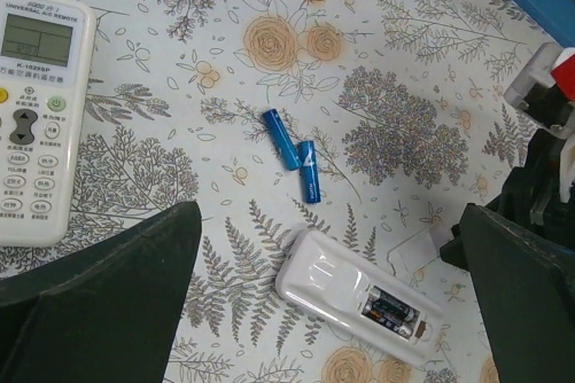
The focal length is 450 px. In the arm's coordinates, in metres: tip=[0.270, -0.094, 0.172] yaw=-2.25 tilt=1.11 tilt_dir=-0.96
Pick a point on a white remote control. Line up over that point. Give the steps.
White remote control: pixel (37, 36)
Going straight down, the gripper lands at: (214, 223)
Offset right in the picture: about -0.102 m
Offset up in the picture: about 0.094 m
Picture right, in the arm's axes = (cos(yaw), sin(yaw)) = (cos(-2.25), sin(-2.25)) = (-0.628, -0.778)
Picture up, in the arm's axes = (-sin(yaw), cos(yaw)) = (0.778, -0.628)
Move = offset right * picture right + offset up * picture up = -0.102 * (-0.628, -0.778) + 0.094 * (0.778, -0.628) = (0.137, 0.020) m
Target = tip + move = (0.270, -0.094) + (0.137, 0.020) = (0.407, -0.074) m
Distance to move = sqrt(0.137^2 + 0.020^2) = 0.138 m
Lined up to begin with (within 0.02 m)? 0.138 >= 0.02, so no
